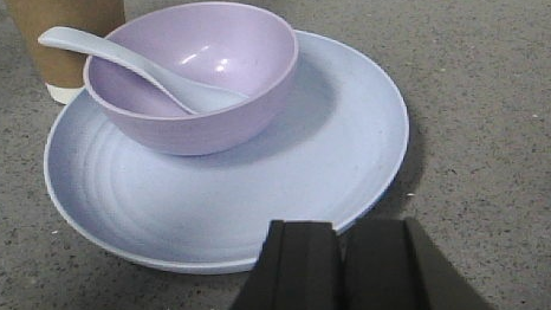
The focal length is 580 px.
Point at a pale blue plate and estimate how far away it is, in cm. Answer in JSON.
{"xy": [192, 214], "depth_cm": 33.8}
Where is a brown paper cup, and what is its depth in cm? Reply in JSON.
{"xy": [86, 4], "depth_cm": 38.1}
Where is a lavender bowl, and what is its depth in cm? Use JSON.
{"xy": [239, 47], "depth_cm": 42.4}
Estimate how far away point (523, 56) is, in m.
0.477
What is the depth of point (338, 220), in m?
0.316
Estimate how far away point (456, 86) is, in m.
0.445
